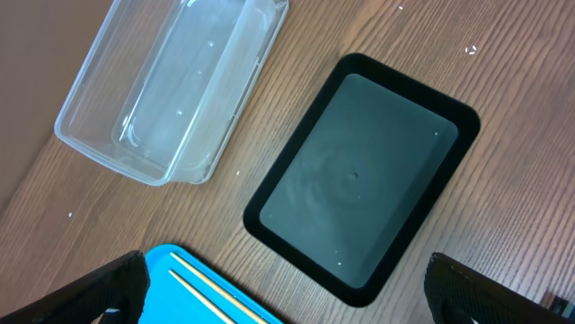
Find how much the chopstick near x=230, y=298 is above or below the end effector axis, per the wrist camera.
Answer: 0.261 meters down.
How far left or right of the fingertips is the chopstick near x=230, y=298?
Answer: 0.075 meters left.
How far is the chopstick near x=230, y=298 from me, looking through this camera?
Answer: 0.392 meters.
